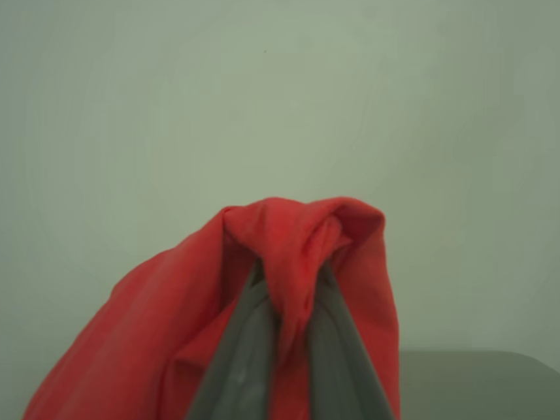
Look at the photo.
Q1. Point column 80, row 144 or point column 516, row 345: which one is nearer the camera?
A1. Point column 80, row 144

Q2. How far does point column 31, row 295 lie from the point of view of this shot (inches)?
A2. 21.0 inches

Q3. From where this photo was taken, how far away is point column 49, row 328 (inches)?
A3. 21.8 inches

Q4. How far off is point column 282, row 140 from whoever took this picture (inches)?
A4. 21.6 inches

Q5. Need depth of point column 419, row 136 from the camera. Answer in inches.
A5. 23.3 inches

